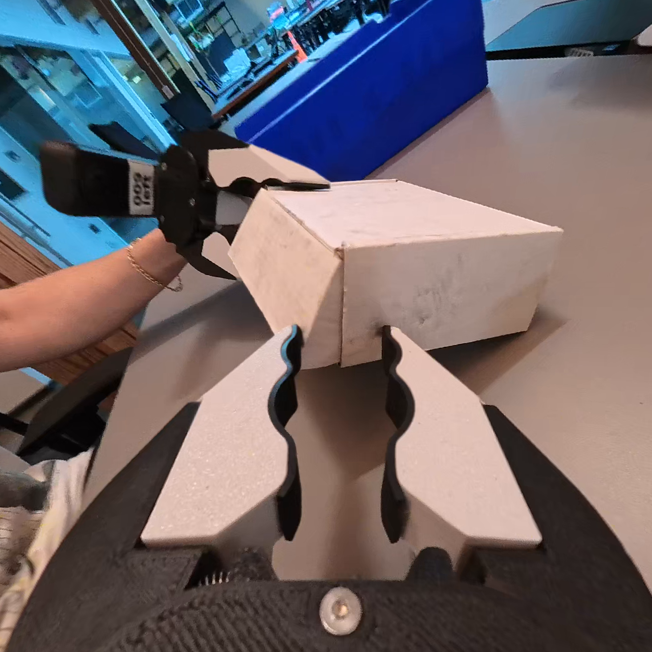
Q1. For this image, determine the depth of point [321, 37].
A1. 534.2 centimetres

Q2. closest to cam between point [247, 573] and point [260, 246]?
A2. point [247, 573]

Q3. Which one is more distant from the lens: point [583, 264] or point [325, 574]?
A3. point [583, 264]

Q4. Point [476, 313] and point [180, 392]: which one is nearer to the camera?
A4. point [476, 313]

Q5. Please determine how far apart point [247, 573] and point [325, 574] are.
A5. 12.1 centimetres

